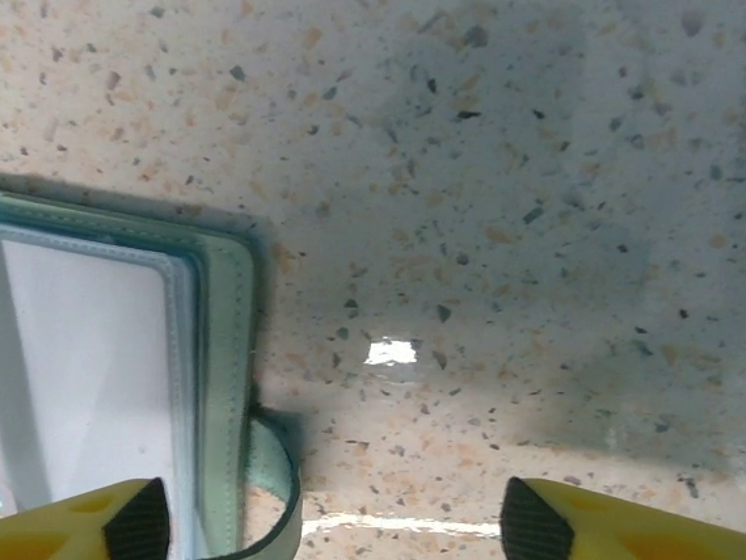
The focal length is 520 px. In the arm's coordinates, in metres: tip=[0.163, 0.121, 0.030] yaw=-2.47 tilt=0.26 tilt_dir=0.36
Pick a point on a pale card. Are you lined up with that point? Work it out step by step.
Pale card: pixel (78, 374)
Spot straight below the gripper: (362, 428)
Gap right in the picture ≈ -0.072 m
Gap up in the picture ≈ 0.006 m
Picture right, in the arm's axes = (cos(yaw), sin(yaw)) = (cos(-2.47), sin(-2.47)) = (-0.783, -0.622)
Picture up, in the arm's axes = (-sin(yaw), cos(yaw)) = (0.622, -0.783)
Move = gap right × picture right + gap up × picture up = -0.072 × (-0.783, -0.622) + 0.006 × (0.622, -0.783) = (0.060, 0.040) m
Goal = tip + move = (0.163, 0.121) + (0.060, 0.040) = (0.223, 0.161) m
Distance to move = √(0.060² + 0.040²) = 0.072 m
Lined up (within 0.02 m)? 0.072 ≥ 0.02, so no
